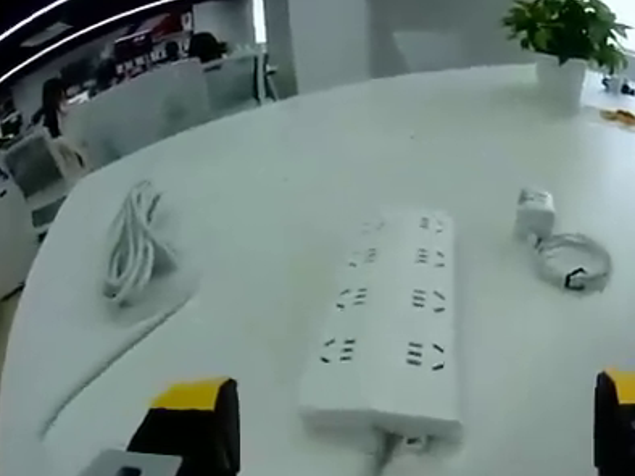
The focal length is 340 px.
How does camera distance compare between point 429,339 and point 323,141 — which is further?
point 323,141

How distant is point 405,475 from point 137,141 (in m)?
1.21

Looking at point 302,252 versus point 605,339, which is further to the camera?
point 302,252

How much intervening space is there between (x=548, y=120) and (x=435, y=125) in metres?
0.26

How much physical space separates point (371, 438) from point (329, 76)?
294.0cm

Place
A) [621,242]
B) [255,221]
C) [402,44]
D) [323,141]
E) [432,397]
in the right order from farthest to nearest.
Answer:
[402,44], [323,141], [255,221], [621,242], [432,397]

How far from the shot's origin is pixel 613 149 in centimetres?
41.9

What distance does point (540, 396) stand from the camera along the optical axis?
0.16 meters

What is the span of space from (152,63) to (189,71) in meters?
4.11

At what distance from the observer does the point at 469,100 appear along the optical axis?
0.73m

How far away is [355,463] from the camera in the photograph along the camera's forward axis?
6.48 inches

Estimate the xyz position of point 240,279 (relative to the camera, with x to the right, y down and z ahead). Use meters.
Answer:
(-0.076, 0.040, 0.326)

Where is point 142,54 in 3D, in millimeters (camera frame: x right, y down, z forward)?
(-2697, -2471, 3912)

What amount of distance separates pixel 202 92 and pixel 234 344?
102.4cm

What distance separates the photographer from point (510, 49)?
2046mm

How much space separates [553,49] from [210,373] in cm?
93.7

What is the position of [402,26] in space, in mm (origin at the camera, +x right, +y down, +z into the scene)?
(740, -2149, 2912)

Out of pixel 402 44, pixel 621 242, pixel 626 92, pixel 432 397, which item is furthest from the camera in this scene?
pixel 402 44

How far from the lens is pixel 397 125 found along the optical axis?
633 millimetres

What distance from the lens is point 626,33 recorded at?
21.48 inches

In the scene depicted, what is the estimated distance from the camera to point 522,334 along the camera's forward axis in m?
0.20

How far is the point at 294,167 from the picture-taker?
1.746 ft

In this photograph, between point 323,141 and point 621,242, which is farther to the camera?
point 323,141
